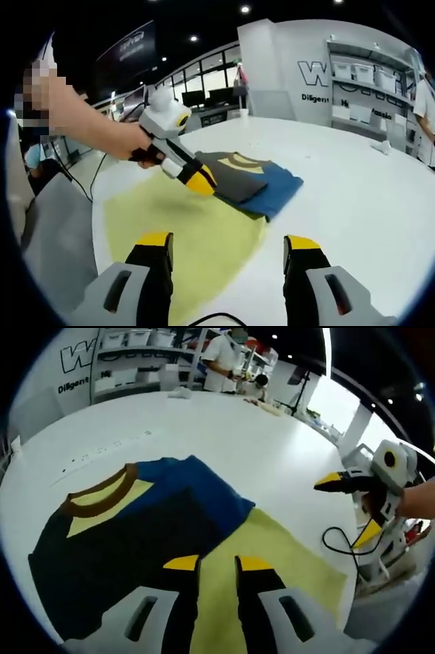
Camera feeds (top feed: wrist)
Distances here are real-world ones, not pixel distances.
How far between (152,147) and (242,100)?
2.761 m

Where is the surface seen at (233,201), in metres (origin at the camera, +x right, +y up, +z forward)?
(0.015, -0.060, 0.272)

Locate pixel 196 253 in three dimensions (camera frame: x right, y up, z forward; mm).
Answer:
(-44, -123, 183)

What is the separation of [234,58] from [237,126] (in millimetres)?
3386

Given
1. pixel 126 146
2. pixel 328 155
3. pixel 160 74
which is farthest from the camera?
pixel 160 74

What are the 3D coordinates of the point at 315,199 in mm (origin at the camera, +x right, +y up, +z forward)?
(178, -60, 244)

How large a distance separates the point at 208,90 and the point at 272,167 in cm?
406.4

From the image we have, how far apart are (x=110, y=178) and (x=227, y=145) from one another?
0.503 meters

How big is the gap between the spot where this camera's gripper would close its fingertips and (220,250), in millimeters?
87

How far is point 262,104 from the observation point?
3.815 ft

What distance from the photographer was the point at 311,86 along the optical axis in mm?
1832

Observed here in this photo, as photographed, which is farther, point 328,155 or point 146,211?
point 328,155

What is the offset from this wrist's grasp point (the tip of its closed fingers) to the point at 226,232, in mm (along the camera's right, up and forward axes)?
(-10, -44, 87)

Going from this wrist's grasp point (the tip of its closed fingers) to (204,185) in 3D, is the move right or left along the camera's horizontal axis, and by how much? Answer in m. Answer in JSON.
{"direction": "left", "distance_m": 0.046}

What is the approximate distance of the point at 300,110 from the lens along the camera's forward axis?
218.0 cm

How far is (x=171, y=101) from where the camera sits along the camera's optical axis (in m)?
0.204

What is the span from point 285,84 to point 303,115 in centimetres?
65.6

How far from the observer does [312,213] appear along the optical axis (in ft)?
0.714

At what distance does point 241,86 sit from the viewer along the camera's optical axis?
2368 mm

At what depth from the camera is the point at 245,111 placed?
3.253 feet

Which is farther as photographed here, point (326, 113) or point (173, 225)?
point (326, 113)

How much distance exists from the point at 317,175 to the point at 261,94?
1.108 meters

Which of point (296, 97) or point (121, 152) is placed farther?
point (296, 97)

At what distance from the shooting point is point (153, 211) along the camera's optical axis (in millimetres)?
270

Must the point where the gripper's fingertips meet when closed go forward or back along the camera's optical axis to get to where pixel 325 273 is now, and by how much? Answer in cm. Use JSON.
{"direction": "back", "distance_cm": 8.3}

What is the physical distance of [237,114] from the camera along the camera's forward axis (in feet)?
7.905

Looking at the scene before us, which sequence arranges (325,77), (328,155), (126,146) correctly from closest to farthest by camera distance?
(126,146), (328,155), (325,77)
